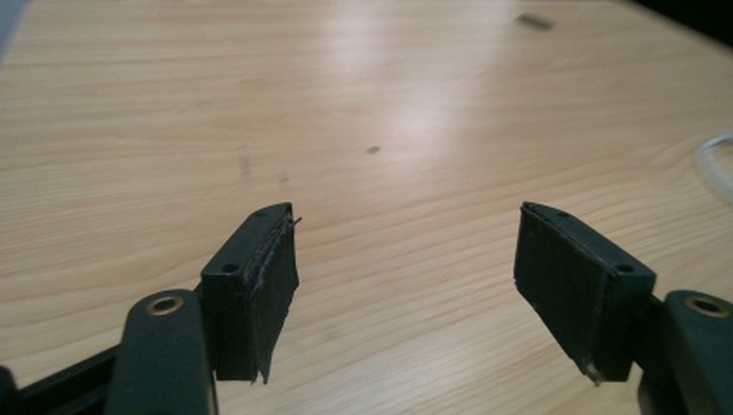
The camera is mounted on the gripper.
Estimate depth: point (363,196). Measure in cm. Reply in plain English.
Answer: In camera coordinates, point (363,196) has a depth of 23.2 cm.
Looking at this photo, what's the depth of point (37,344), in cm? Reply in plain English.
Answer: The estimated depth of point (37,344) from the camera is 15.2 cm.
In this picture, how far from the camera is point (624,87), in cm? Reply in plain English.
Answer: From the lens, point (624,87) is about 38.6 cm away.
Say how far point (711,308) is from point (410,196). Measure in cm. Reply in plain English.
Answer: The distance from point (711,308) to point (410,196) is 17.9 cm.
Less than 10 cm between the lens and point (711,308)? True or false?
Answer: True
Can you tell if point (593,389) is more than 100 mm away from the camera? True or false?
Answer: True
